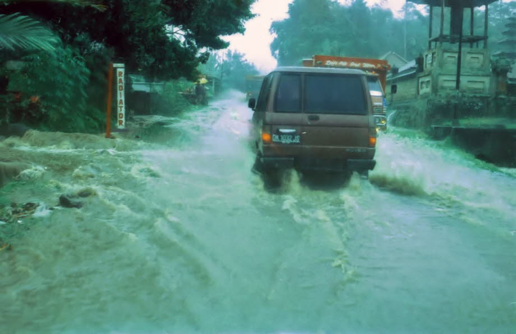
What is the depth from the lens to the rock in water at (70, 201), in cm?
704.7
